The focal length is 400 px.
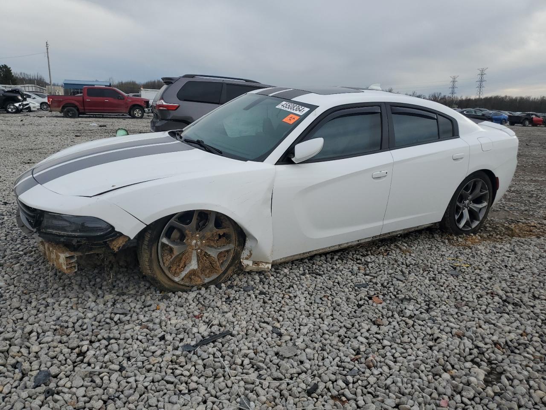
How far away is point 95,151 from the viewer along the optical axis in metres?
3.36

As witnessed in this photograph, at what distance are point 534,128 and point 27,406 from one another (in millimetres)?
35802

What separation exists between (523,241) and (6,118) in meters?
20.9

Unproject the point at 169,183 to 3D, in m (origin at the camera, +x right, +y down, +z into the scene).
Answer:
(-0.71, -0.14, 2.77)

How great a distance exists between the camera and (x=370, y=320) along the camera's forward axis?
2975 mm

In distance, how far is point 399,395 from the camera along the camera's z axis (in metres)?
2.28

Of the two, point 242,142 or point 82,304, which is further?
point 242,142

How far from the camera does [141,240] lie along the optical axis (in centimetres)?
283

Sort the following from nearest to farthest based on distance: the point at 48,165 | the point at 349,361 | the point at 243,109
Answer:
the point at 349,361, the point at 48,165, the point at 243,109

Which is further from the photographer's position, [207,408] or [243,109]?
[243,109]

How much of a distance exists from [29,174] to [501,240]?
190 inches

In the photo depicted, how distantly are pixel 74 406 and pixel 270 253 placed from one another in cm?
170

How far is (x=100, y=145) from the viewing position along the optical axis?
3.57m

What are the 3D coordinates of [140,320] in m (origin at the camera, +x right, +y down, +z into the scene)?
(-0.91, 0.79, 2.77)

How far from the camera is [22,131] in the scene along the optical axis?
44.4 feet

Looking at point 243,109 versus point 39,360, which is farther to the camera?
point 243,109

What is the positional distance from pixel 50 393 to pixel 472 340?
8.62ft

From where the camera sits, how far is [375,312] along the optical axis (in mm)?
3090

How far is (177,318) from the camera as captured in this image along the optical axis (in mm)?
2816

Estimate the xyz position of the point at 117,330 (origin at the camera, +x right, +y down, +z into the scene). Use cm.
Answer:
(-102, 82, 265)

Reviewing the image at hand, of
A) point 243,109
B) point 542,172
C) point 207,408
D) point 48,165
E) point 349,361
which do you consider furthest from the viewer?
point 542,172

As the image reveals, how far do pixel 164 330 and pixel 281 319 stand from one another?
82cm

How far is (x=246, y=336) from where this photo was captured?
2.71m
